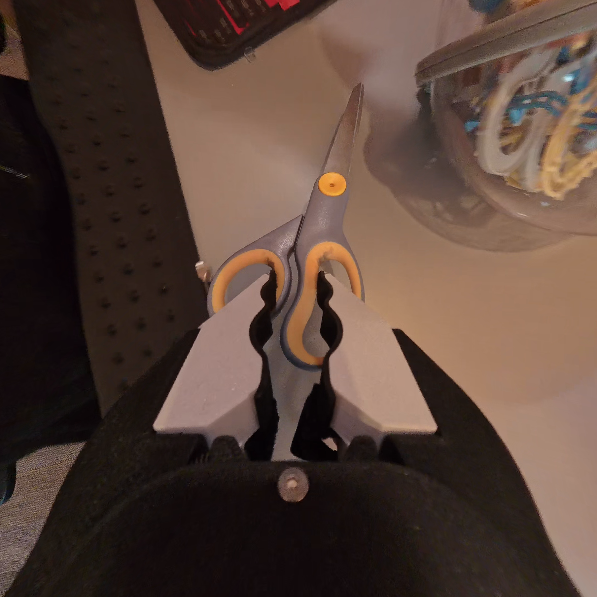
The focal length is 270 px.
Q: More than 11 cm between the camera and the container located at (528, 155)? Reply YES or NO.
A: YES.
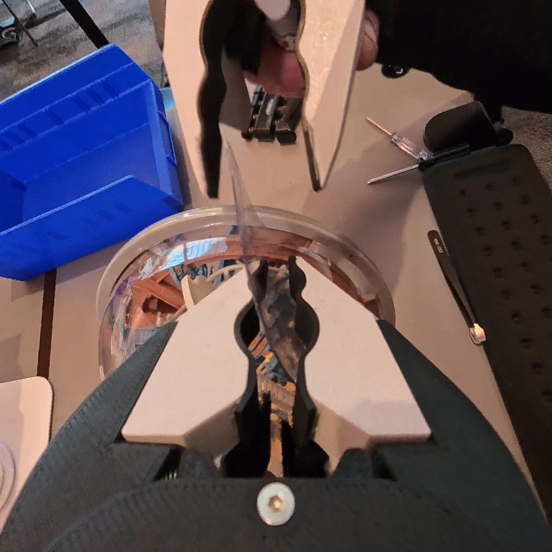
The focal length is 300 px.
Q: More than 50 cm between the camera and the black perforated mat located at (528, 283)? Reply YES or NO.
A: NO.
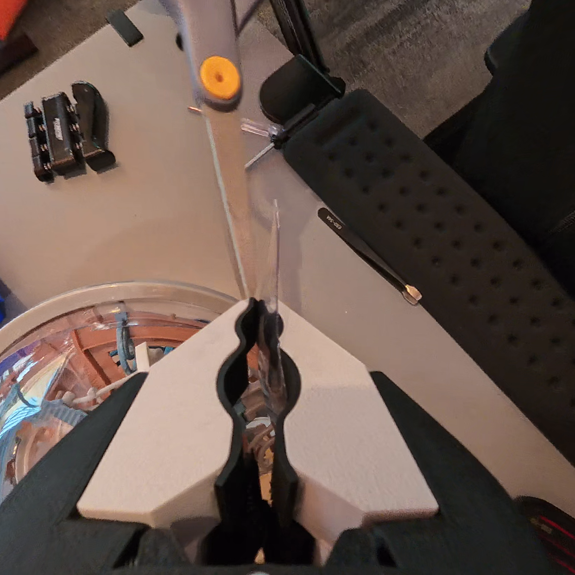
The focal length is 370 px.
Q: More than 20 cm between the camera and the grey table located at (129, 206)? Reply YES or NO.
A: YES.
